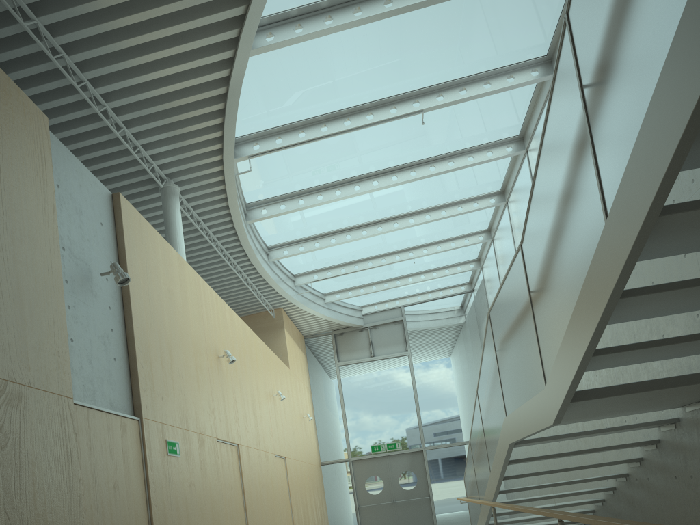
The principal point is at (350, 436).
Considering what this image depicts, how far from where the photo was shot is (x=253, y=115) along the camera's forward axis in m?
7.07

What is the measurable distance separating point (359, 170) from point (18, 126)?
5916 mm

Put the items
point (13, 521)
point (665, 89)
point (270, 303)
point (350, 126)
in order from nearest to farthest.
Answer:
point (665, 89) < point (13, 521) < point (350, 126) < point (270, 303)

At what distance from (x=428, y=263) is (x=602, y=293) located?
11.5 meters

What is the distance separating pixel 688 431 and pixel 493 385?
1747 mm

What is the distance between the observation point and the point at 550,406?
371 centimetres

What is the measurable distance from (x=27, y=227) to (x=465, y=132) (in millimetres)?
6749

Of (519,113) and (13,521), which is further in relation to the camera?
(519,113)

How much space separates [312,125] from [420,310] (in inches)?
342

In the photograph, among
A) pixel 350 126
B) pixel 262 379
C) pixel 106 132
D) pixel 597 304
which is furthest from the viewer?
pixel 262 379

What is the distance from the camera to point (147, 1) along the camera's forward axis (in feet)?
15.5

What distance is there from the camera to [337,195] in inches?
359

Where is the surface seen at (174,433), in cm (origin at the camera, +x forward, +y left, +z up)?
(567, 171, 3)

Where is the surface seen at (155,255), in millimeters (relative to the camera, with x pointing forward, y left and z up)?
(5861, 1963, 1827)

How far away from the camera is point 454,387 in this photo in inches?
610

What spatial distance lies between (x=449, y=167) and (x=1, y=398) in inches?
307

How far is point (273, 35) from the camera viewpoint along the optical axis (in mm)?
5778

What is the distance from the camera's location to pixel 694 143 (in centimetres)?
199

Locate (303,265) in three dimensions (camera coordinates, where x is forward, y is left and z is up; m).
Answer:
(12.12, 0.98, 3.56)

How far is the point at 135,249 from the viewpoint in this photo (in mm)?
5386

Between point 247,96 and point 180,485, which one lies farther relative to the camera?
point 247,96

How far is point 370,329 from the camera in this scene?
15.9 metres
